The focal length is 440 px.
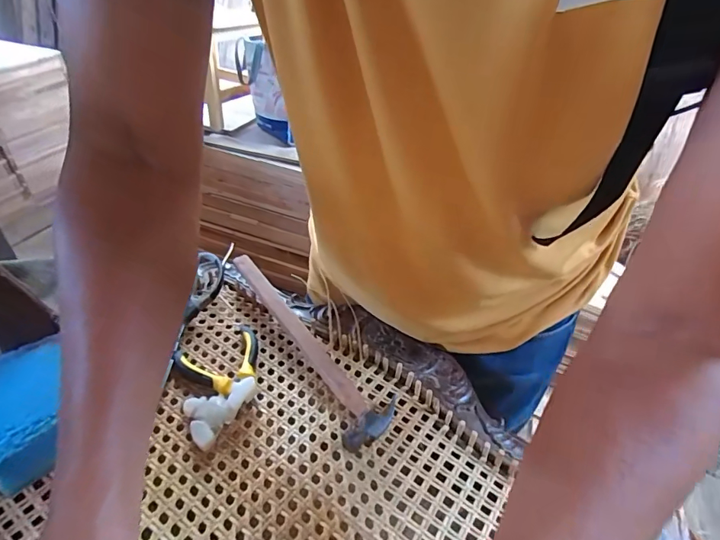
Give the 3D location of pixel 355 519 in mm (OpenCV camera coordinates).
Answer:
(-4, 193, 338)

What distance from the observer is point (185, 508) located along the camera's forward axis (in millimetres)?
329

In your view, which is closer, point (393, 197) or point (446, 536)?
point (393, 197)

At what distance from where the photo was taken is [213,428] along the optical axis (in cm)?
37.0

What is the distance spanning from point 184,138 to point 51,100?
220.8cm

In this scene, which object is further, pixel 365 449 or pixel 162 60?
pixel 365 449

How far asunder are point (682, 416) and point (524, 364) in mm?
288

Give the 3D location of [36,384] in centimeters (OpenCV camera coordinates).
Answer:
(-25.2, 9.0, 34.1)

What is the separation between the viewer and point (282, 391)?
42.6cm

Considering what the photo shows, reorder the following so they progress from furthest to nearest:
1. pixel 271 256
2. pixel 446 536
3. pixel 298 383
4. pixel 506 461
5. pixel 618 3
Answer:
pixel 271 256 > pixel 298 383 > pixel 506 461 > pixel 446 536 > pixel 618 3

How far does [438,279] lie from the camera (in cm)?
36.1

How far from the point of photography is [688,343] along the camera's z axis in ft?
0.710

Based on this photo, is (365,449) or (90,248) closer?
(90,248)

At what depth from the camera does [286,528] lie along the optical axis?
0.327 m

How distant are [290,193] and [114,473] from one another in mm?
1268

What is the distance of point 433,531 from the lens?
336 mm

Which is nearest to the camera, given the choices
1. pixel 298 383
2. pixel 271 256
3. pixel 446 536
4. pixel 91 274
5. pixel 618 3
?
pixel 618 3

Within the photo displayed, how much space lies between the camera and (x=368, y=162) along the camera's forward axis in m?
0.270

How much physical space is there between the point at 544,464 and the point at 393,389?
0.218 m

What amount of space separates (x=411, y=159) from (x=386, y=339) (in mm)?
272

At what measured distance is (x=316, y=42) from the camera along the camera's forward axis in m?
0.217

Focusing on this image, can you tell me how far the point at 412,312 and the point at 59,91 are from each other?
7.624 ft

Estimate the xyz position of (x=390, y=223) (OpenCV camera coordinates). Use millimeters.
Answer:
(21, -33, 311)
